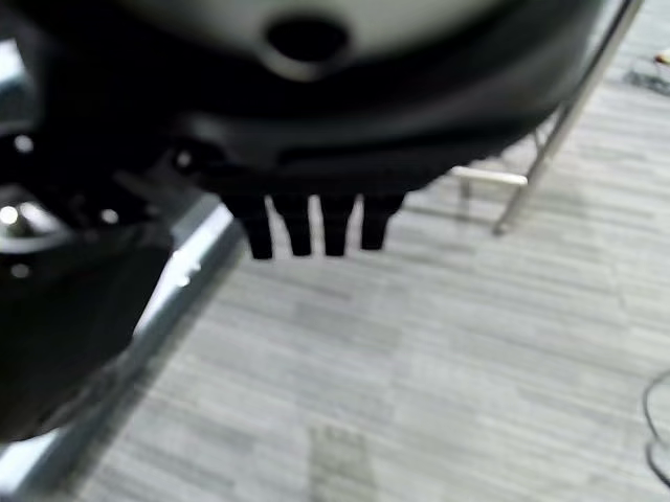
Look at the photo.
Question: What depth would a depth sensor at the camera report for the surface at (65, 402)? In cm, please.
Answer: The surface at (65, 402) sits about 7.3 cm away.

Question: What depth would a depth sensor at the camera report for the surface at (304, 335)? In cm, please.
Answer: The surface at (304, 335) sits about 64.3 cm away.

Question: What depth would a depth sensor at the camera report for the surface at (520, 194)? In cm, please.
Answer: The surface at (520, 194) sits about 72.5 cm away.

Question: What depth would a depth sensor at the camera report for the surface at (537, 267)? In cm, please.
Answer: The surface at (537, 267) sits about 74.5 cm away.

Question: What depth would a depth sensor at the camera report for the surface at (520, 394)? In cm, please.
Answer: The surface at (520, 394) sits about 57.2 cm away.

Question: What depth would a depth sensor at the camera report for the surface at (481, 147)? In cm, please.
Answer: The surface at (481, 147) sits about 6.2 cm away.

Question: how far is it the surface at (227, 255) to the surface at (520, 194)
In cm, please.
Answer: About 69.9 cm, straight-line.

